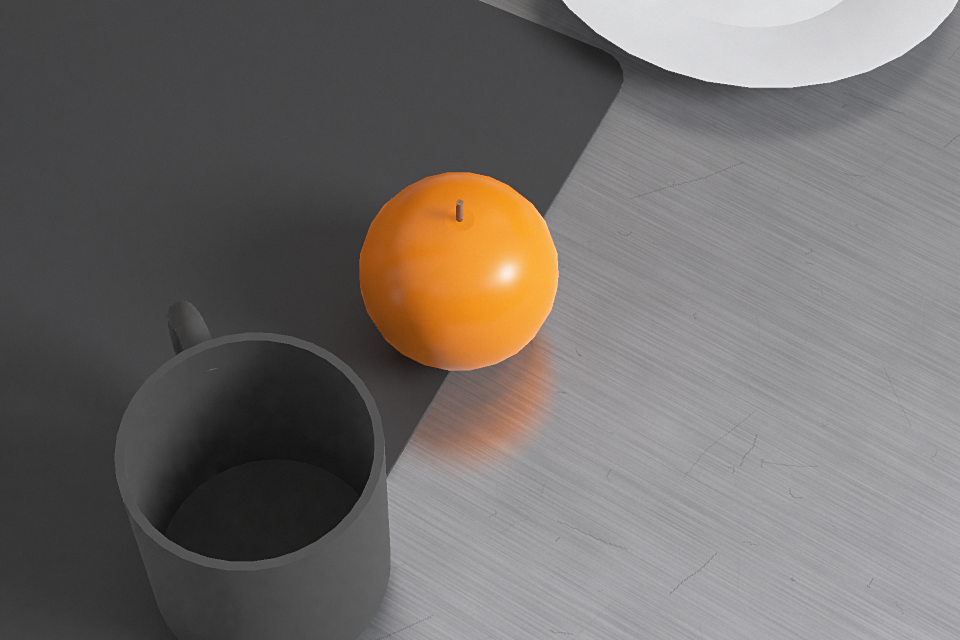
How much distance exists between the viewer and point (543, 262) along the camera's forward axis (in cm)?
65.1

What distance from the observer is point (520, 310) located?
64.5 centimetres

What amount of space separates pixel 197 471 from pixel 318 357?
85mm

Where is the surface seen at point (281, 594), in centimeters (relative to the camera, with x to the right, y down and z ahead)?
(-6.1, 8.5, 56.7)

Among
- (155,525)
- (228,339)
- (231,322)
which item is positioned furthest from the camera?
(231,322)

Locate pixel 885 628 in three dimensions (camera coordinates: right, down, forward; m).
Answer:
(0.141, 0.107, 0.638)

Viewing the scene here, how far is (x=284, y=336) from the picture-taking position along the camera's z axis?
0.592 meters

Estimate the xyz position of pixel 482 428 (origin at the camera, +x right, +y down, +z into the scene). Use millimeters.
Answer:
(1, 40, 677)

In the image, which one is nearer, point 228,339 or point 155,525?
point 228,339

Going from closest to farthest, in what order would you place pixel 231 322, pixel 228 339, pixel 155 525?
pixel 228 339 → pixel 155 525 → pixel 231 322

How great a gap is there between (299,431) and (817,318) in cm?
20.7

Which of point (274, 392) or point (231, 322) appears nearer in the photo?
point (274, 392)

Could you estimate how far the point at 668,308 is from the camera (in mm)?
706

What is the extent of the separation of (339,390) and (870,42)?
0.970 ft

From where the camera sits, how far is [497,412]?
680 millimetres

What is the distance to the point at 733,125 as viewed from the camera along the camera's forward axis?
0.753 meters

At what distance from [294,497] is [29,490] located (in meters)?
0.096

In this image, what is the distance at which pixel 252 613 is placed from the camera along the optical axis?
22.70 inches

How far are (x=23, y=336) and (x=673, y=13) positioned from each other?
29.9 centimetres

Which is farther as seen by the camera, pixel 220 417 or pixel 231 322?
pixel 231 322

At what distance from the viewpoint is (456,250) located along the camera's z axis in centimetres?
63.7

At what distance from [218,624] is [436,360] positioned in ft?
0.416

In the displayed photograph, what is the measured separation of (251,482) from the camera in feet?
2.154
